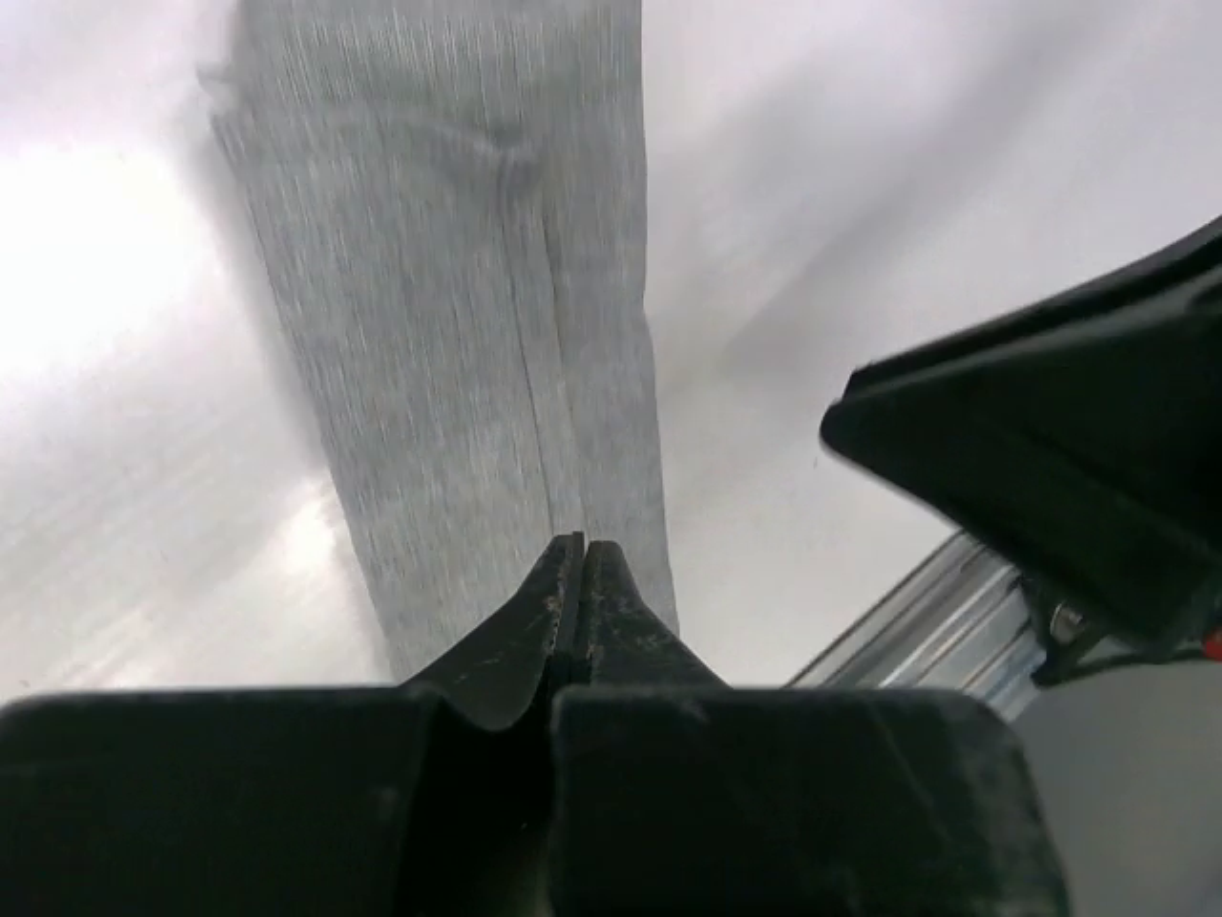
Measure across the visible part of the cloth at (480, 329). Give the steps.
Physical span ≈ 10.0 cm
Opposite edges: (290, 341), (644, 320)
Span in pixels = sqrt((644 - 290)^2 + (341 - 320)^2) = 355 px
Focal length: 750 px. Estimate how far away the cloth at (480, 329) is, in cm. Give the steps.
Depth = focal length * physical span / span in pixels = 750 * 10.0 / 355 = 21.1 cm
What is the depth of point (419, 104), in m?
0.184
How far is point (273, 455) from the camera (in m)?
0.196
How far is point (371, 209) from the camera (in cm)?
18.7
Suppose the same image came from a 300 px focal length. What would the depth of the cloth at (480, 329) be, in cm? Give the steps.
Depth = focal length * physical span / span in pixels = 300 * 10.0 / 355 = 8.5 cm
